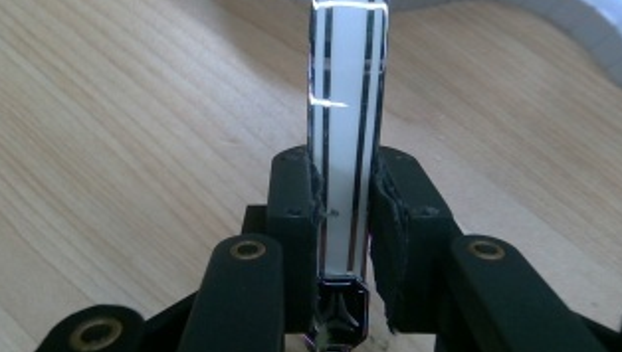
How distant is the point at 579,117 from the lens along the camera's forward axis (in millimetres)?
160

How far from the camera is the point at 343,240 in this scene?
0.102 meters

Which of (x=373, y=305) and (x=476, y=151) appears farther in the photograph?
(x=476, y=151)

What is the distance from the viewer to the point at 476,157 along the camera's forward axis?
0.156 m

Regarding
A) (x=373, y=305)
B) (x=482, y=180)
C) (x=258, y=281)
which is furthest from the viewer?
(x=482, y=180)

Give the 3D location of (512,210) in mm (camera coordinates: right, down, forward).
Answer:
(70, 12, 152)

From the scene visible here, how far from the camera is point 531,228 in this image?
0.150 meters

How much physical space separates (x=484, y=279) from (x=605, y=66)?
142 mm

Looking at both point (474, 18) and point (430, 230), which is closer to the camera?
point (430, 230)

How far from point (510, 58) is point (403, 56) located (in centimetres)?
4.1

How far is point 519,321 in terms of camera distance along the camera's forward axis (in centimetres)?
5.7

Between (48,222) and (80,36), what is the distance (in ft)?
0.235

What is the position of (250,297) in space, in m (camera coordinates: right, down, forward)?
(-0.009, 0.017, 0.062)

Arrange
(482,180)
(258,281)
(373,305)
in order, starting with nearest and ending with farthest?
(258,281)
(373,305)
(482,180)

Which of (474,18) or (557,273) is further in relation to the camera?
(474,18)

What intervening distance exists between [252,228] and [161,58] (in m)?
0.104

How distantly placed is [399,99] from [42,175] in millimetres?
131

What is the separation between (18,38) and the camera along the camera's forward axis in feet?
0.527

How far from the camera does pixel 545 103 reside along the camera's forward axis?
0.527 ft

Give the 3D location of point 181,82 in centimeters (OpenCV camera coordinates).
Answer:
(-4.8, -3.5, 15.9)

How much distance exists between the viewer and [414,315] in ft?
0.271

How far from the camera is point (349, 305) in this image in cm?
10.5
